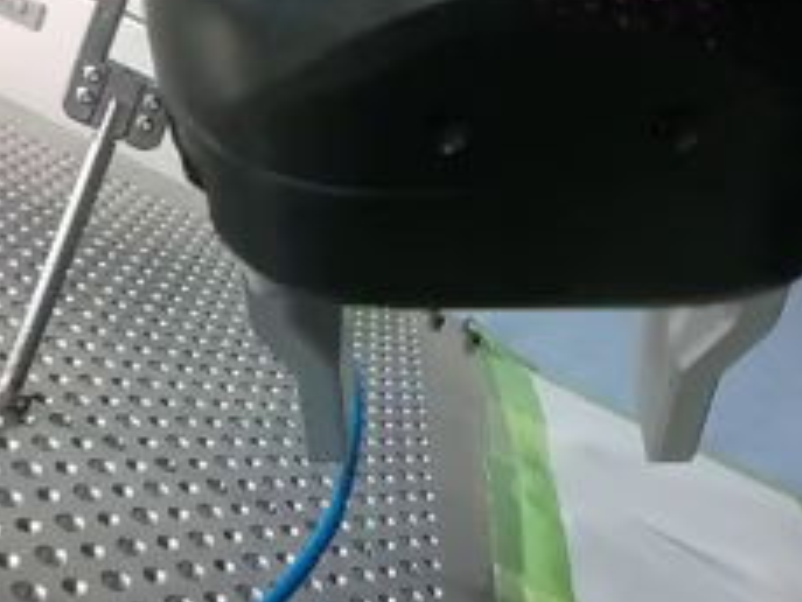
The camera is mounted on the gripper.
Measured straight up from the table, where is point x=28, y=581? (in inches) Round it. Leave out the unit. 0
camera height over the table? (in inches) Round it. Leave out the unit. 7
